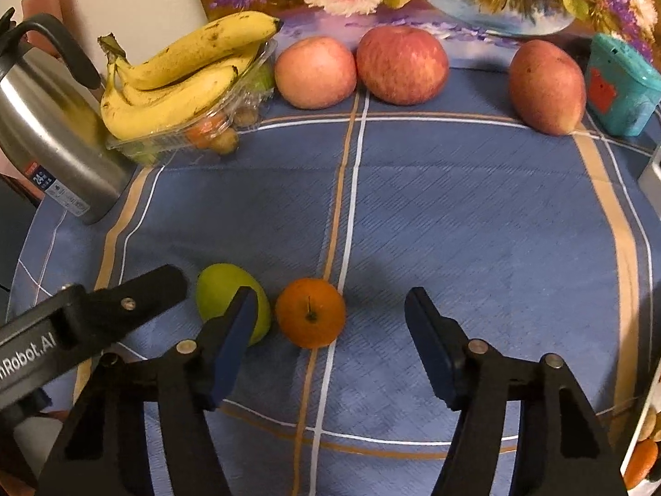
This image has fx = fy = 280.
will need to grip the orange at (311, 308), how wide is it
Give it in mm.
Answer: Close to 37mm.
Give me the depth of the green fruit at (217, 285). Give it in mm.
Answer: 140mm from the camera.
Can you tell how far the orange at (311, 308) is from the camera in mm?
Answer: I'd say 131mm.
